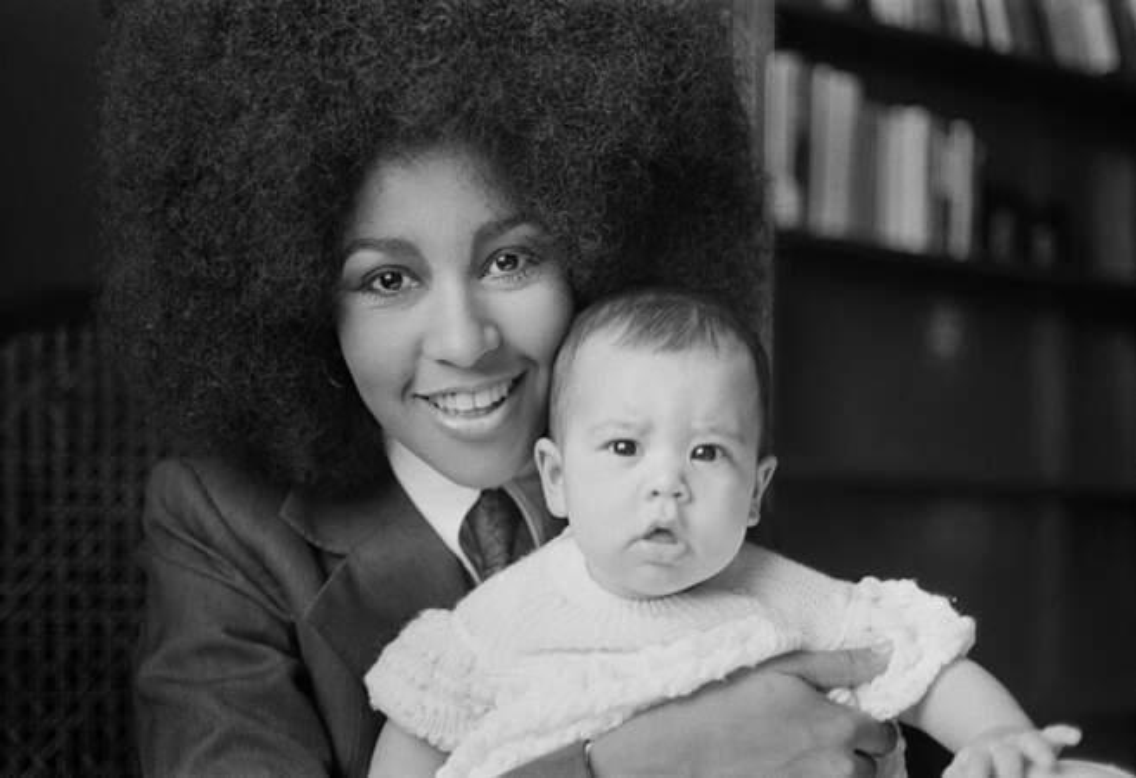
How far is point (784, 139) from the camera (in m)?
3.04
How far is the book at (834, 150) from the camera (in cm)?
312.7
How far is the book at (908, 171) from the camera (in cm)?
325.0
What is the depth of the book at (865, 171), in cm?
319.1
